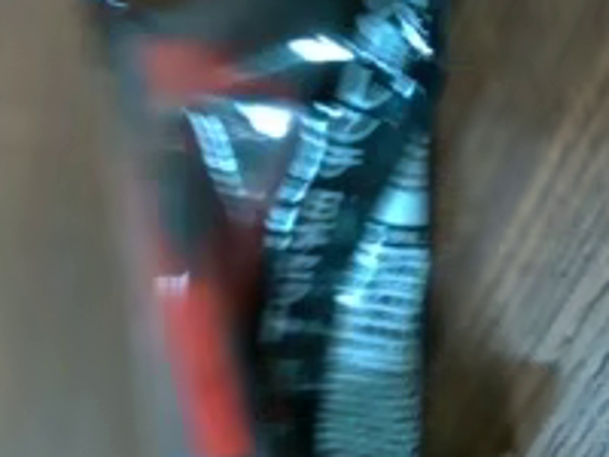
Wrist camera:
Quick one: depth of the spot at pixel 549,205, in centimetres?
Approximately 13 cm.

Please determine whether the spot at pixel 430,95 is closer to the camera than the spot at pixel 16,65. Yes or no?
Yes.

Calculate the distance from the spot at pixel 16,65 to the spot at pixel 549,205. Use centimetres.
Approximately 12 cm.

What depth does the camera see the spot at pixel 592,333 at, in centimetres?
Approximately 13 cm.

Let me check the distance from the spot at pixel 239,44 to the spot at pixel 430,95. Use centimetres.
Approximately 3 cm.

